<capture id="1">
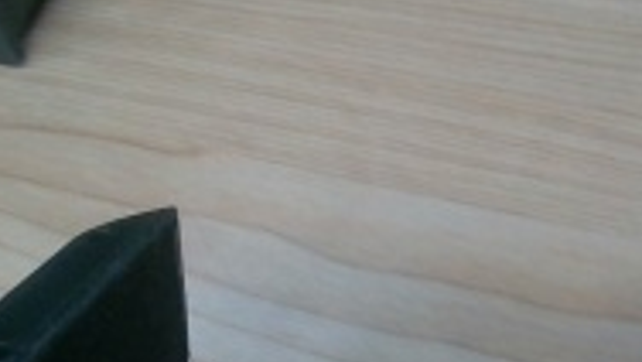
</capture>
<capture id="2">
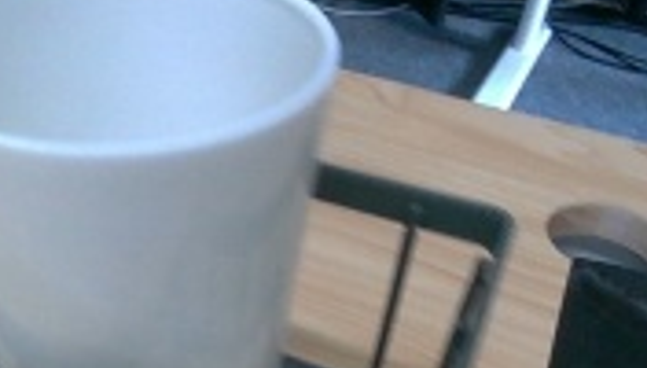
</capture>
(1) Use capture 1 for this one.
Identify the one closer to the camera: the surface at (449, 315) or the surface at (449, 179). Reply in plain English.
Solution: The surface at (449, 315) is closer.
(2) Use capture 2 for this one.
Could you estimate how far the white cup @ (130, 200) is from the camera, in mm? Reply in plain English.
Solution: Estimated at 110 mm.
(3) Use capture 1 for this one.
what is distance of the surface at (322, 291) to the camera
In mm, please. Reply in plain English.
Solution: Somewhere near 139 mm.
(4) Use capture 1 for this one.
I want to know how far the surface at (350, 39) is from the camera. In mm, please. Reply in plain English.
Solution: Roughly 184 mm.
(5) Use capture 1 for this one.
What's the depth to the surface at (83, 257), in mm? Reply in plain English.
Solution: Roughly 81 mm from the viewpoint.
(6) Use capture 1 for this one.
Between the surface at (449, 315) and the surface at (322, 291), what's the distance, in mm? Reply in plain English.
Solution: Best guess: 24 mm.
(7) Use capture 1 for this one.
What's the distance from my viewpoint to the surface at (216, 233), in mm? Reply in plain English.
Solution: Depth: 151 mm.
